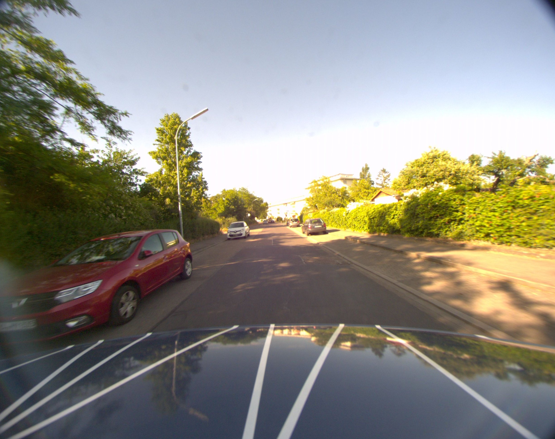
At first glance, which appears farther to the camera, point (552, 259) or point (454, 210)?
point (454, 210)

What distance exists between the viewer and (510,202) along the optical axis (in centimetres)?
595

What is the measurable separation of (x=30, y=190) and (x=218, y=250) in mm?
7969

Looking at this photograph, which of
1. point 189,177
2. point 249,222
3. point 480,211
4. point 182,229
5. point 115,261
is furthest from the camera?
point 249,222

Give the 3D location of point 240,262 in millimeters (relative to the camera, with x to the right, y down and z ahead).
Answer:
(-1505, 1750, 8222)

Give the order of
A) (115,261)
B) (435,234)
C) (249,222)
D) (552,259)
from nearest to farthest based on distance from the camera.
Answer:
(115,261), (552,259), (435,234), (249,222)

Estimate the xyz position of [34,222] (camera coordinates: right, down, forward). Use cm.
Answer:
(-660, 9, 541)

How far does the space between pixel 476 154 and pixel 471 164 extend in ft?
3.27

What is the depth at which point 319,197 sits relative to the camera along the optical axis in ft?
197

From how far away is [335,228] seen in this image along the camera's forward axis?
2189 cm

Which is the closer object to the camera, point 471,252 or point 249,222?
point 471,252

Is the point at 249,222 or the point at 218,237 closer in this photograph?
the point at 218,237

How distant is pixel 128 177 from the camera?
47.5ft

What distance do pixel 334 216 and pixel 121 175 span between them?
60.5 ft

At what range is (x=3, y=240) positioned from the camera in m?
4.75

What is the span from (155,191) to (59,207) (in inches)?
248

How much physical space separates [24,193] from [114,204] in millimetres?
3045

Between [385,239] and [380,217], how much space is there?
1477 mm

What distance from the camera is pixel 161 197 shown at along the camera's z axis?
13770mm

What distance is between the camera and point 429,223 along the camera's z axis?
340 inches

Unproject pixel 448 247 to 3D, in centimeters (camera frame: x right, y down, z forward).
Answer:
(642, 104, 786)

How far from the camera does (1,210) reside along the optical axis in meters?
4.19

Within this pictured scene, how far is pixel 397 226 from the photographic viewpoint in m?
11.0
